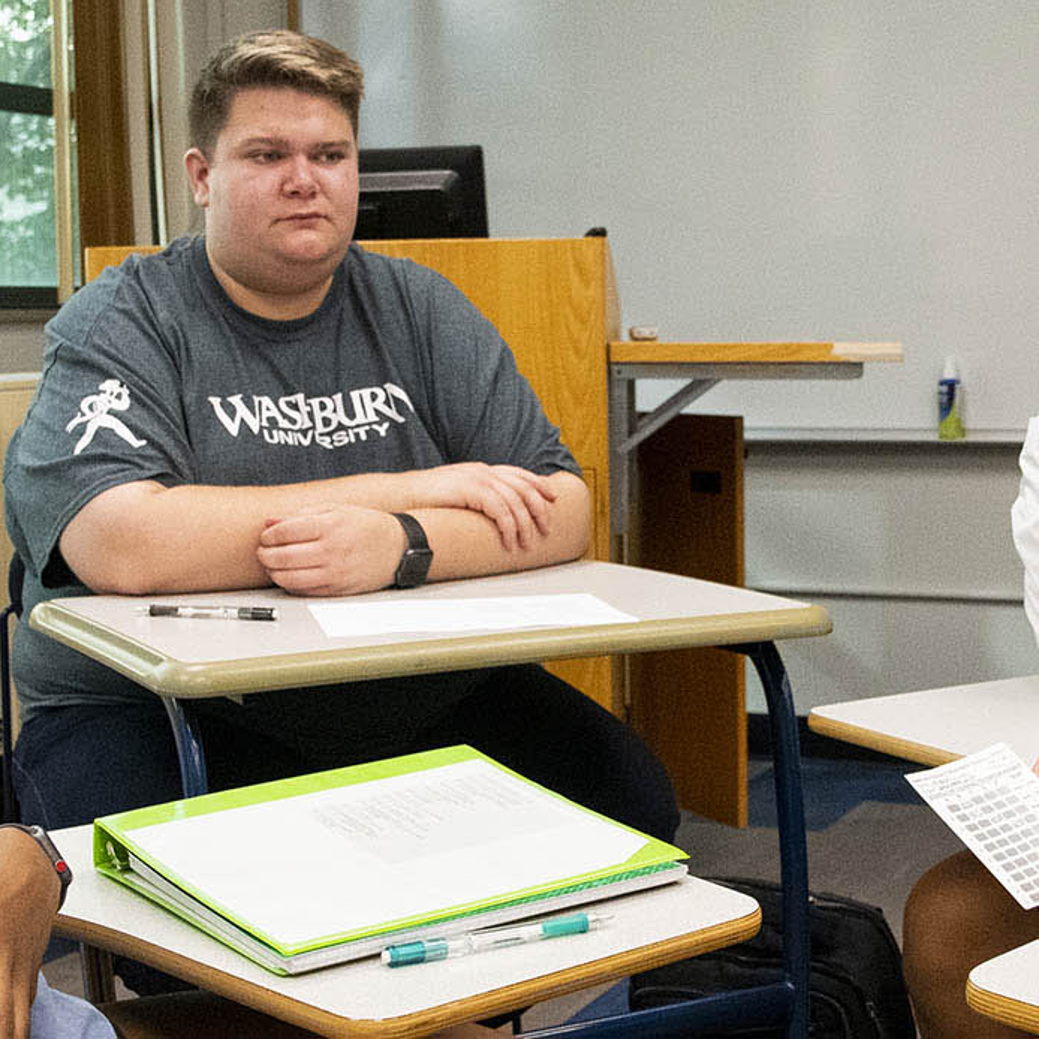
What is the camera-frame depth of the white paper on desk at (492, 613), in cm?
183.8
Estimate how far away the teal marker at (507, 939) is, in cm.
115.8
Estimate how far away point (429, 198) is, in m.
3.439
